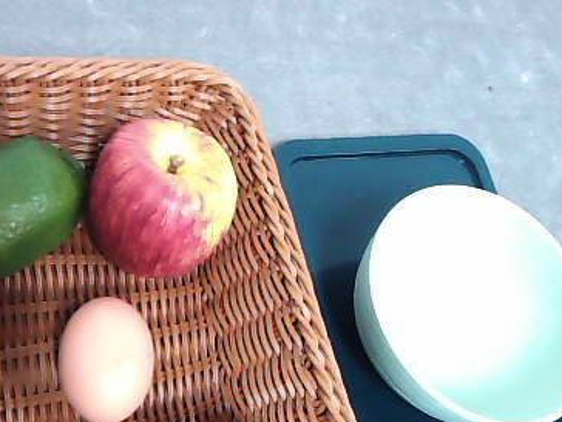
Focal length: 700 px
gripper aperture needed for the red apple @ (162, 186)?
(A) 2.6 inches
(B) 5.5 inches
A

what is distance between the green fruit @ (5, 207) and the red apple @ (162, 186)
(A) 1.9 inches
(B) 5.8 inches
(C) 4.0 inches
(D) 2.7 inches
D

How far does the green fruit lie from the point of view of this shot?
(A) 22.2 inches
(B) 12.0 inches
B

